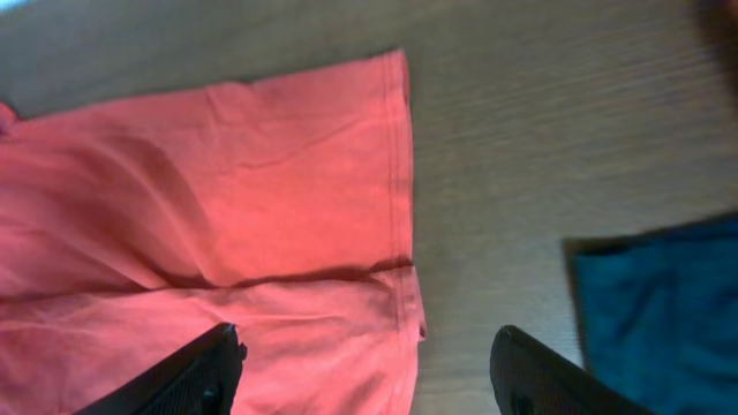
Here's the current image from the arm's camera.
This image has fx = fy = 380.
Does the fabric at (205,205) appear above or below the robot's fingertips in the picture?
above
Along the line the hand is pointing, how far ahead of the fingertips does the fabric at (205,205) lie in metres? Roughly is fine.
0.22 m
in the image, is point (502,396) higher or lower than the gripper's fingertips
lower
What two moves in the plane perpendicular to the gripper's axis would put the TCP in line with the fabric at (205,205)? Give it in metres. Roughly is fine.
left 0.14 m, down 0.06 m
